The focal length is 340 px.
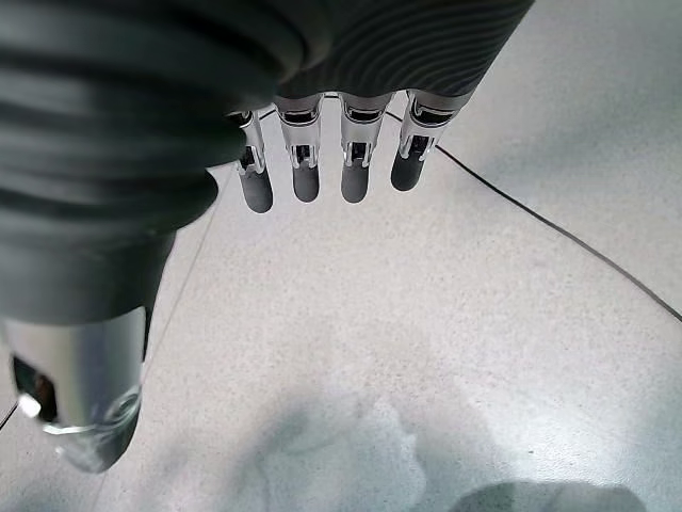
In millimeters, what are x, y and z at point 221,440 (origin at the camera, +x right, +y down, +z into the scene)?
(-170, 276, 559)

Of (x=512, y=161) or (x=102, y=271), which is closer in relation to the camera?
(x=102, y=271)

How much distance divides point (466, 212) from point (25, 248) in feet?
1.988

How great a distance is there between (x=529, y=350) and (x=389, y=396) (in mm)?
210

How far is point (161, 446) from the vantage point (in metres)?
0.584

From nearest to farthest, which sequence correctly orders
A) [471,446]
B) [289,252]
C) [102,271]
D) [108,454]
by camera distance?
[102,271] < [108,454] < [471,446] < [289,252]

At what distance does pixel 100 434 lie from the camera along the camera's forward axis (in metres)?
0.067

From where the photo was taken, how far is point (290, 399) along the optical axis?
55.1 cm

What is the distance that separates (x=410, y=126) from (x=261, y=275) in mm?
529

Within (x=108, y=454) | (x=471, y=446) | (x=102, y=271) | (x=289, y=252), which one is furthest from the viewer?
(x=289, y=252)

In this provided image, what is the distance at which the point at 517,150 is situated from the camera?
59.1cm

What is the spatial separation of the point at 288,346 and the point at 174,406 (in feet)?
0.766

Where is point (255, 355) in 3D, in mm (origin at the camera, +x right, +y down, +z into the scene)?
(-121, 146, 591)

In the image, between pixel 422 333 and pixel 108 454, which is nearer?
pixel 108 454

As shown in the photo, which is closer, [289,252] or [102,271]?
[102,271]

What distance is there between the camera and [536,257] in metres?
0.520

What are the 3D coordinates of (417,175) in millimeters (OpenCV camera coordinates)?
(55, -57, 203)

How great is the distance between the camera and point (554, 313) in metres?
0.490

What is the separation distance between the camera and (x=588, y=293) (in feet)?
1.593

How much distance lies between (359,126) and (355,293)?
446mm

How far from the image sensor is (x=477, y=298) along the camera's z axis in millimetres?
526

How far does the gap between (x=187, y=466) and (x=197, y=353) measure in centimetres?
18.2

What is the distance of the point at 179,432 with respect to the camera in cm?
58.3
